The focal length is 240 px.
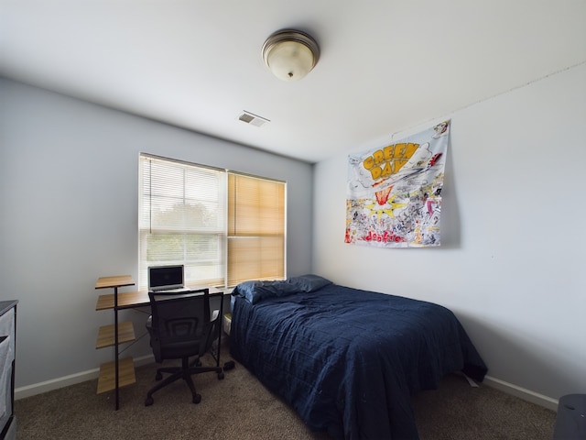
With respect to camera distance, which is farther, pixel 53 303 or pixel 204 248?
pixel 204 248

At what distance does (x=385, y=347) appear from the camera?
4.93ft

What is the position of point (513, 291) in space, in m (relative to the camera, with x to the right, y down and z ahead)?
(1.86, 0.61, 1.99)

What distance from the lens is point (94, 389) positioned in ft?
6.63

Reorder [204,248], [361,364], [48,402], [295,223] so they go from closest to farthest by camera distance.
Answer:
[361,364]
[48,402]
[204,248]
[295,223]

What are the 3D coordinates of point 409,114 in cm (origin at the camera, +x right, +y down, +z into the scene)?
(120, -109, 243)

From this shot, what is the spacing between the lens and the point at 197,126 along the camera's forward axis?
2.70m

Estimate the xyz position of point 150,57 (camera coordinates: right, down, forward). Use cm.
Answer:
(-102, -116, 169)

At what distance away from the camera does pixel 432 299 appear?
2.49 meters

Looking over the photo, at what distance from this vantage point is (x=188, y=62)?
5.72ft

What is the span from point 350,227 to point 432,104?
65.1 inches

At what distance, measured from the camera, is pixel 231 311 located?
9.55ft

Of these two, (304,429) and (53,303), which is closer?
(304,429)

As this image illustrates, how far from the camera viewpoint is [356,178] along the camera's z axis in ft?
10.5

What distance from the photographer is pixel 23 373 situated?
1898 millimetres

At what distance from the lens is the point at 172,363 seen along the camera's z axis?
8.05 ft

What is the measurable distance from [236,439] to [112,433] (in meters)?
0.84

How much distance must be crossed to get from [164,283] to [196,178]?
126 cm

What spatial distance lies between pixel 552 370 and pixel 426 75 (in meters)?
2.48

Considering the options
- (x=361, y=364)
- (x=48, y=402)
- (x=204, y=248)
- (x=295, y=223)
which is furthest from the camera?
(x=295, y=223)

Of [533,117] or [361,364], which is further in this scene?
[533,117]

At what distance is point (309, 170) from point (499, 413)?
3429 mm

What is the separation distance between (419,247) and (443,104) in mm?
1445
